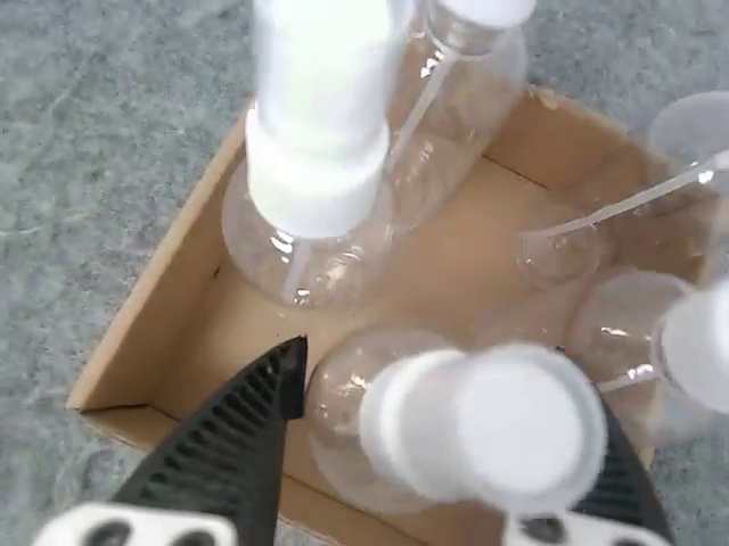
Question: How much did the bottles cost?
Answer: The photo can't tell.

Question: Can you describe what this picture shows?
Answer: A gripper with black ribbed fingers reaches over an open cardboard box holding several clear bottles with white tops, on a mottled grey surface.

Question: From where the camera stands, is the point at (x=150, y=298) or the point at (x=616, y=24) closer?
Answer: the point at (x=150, y=298)

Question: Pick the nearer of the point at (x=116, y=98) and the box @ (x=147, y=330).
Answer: the box @ (x=147, y=330)

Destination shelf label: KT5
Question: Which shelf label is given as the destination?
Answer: The destination shelf label is KT5.

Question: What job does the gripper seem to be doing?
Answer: Picking up or placing a bottle

